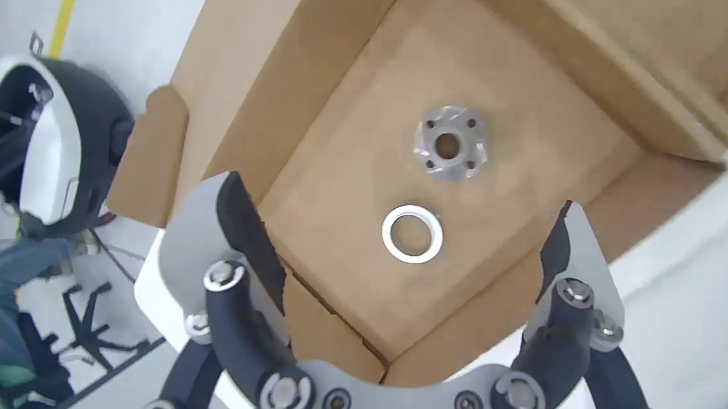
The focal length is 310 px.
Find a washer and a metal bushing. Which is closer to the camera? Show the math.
Washer: pixel (408, 211), depth ≈ 24.6 cm
Metal bushing: pixel (451, 137), depth ≈ 21.8 cm
Depths: 21.8 < 24.6
Answer: metal bushing
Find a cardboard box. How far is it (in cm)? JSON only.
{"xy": [364, 1], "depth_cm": 21.1}
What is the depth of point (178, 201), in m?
0.27
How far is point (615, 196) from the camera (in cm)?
19.6
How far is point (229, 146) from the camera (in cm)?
23.5
